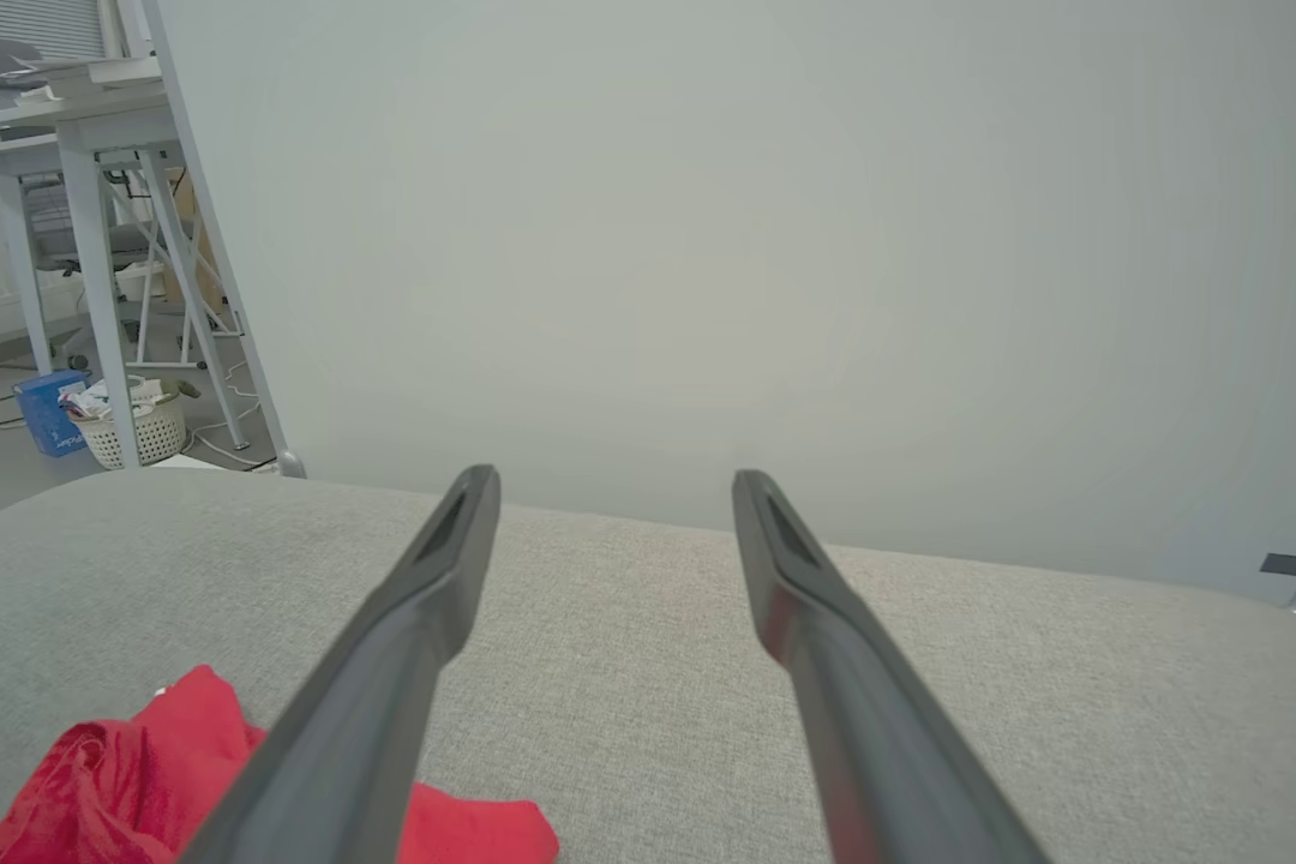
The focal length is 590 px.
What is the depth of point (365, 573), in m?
0.404
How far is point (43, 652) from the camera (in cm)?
34.7
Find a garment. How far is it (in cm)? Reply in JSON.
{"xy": [130, 781], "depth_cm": 22.4}
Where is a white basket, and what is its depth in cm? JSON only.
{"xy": [161, 424], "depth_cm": 148.2}
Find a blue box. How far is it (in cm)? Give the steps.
Location: (54, 433)
Edge pixels: (46, 375), (68, 452)
Size in pixels = sqrt((68 - 46)^2 + (452 - 375)^2) = 80 px
Real size: about 22.0 cm
Depth = focal length * real size / size in pixels = 590 * 22.0 / 80 = 162.2 cm
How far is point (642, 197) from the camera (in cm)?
55.0
